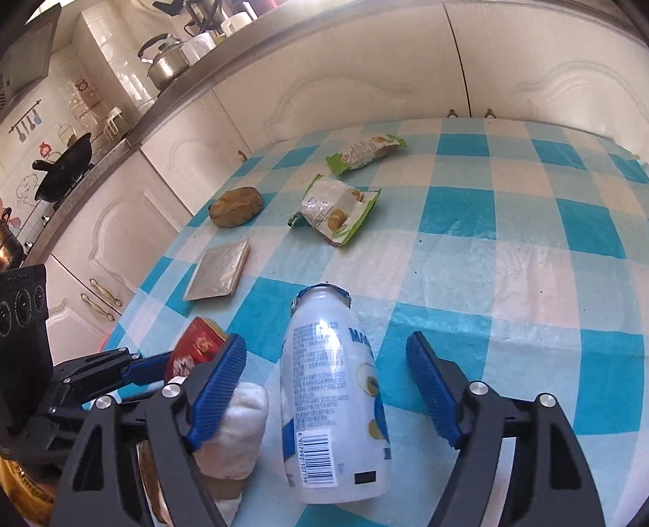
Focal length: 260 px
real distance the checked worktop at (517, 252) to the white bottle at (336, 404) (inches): 5.5
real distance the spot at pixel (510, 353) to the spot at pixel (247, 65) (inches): 18.7
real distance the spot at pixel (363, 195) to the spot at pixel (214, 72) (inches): 14.3
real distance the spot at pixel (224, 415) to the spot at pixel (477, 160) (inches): 10.5
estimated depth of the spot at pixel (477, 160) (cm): 20.2
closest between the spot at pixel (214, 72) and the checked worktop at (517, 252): checked worktop at (517, 252)
